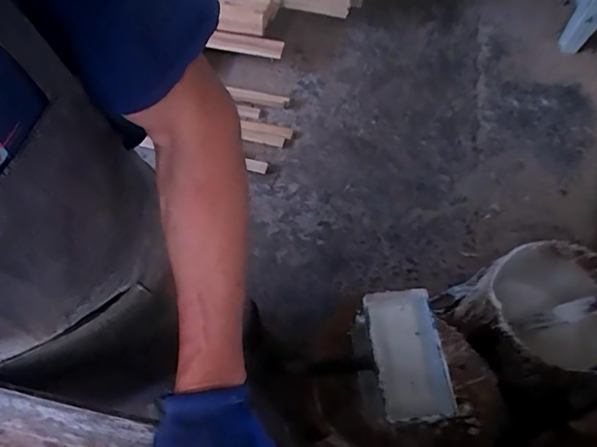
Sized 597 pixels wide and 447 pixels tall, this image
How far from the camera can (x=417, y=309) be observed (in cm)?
72.9

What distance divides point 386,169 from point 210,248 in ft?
3.999

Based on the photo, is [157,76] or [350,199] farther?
[350,199]

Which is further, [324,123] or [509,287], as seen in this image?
[324,123]

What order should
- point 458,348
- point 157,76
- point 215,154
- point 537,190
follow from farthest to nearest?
point 537,190
point 458,348
point 215,154
point 157,76

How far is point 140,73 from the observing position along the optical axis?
0.974 feet

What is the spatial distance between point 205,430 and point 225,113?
250 millimetres

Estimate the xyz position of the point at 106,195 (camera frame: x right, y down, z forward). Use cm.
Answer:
(-15.8, -2.3, 37.5)

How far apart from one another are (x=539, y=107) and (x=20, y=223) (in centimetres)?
174.8

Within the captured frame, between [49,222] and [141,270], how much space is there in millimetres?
184

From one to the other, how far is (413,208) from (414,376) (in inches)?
31.81

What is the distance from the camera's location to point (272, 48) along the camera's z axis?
5.450ft

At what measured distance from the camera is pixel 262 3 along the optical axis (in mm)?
1787

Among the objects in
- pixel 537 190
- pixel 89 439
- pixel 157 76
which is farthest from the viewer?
pixel 537 190

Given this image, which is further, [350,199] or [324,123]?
[324,123]

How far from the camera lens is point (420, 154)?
154.5 centimetres

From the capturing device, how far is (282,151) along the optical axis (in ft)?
5.030

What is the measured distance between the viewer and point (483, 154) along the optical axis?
1.526 metres

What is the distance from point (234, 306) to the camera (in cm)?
38.6

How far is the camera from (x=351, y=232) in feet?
4.666

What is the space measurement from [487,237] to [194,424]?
1276 mm

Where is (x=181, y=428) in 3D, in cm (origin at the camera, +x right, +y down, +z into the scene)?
(-9.3, 16.2, 36.3)

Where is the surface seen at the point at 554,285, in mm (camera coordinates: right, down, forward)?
(589, 142, 1054)
